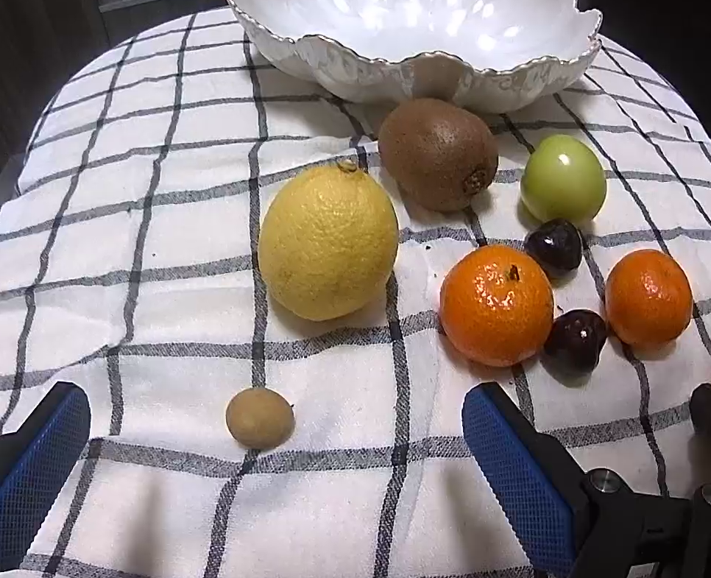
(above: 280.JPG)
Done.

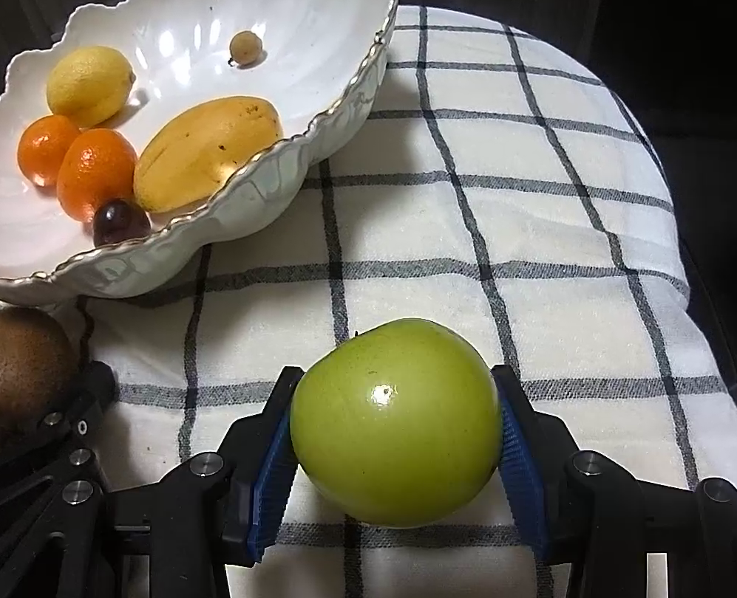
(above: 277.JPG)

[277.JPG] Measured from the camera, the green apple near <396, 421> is 8.4cm away.
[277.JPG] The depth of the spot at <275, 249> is 19.8cm.
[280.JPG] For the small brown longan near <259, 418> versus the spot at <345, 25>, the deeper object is the spot at <345, 25>.
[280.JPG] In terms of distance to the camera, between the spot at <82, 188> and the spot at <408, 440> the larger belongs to the spot at <82, 188>.
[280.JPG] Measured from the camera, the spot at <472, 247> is 21.5cm away.
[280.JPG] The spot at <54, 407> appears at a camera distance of 8.2cm.
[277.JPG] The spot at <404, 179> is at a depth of 21.0cm.
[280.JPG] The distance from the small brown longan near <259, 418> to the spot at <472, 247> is 12.9cm.
